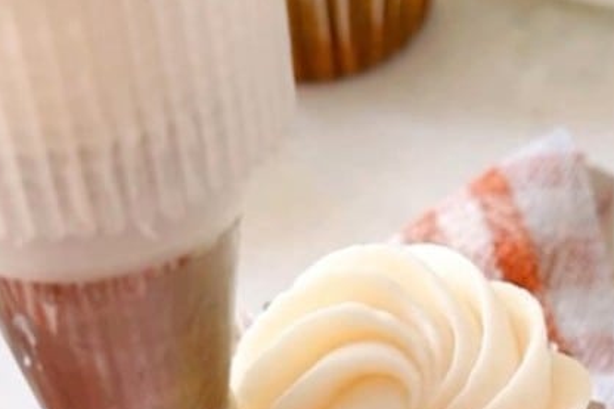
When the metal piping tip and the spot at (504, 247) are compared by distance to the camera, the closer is the metal piping tip.
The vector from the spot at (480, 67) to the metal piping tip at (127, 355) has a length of 23.8 centimeters.
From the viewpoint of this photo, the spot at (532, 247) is 42.1 centimeters away.
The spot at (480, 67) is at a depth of 49.4 centimeters.
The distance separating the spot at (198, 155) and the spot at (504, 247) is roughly 17.2 centimeters.
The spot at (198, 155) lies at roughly 25.0 centimeters from the camera.
